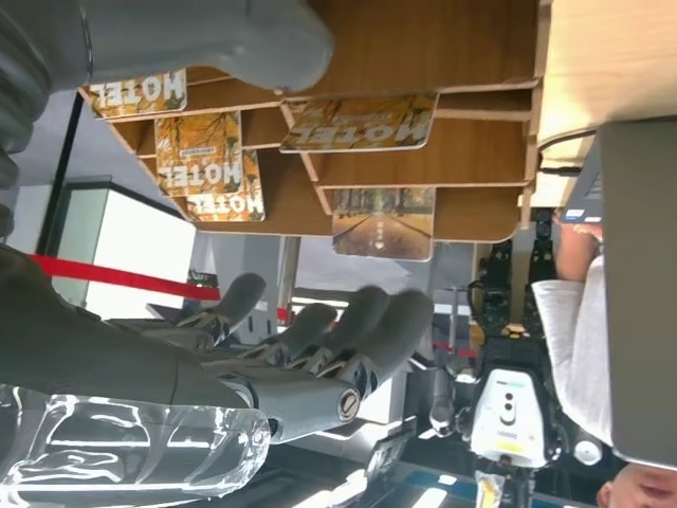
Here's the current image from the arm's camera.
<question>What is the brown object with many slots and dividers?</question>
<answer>A wooden rack</answer>
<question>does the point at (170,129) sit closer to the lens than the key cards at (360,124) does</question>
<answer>no</answer>
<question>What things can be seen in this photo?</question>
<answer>Grey robot hands, a wooden rack holding printed cards, a red strap, a laptop or screen, another robot and part of a person.</answer>
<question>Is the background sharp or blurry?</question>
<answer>Somewhat blurry</answer>
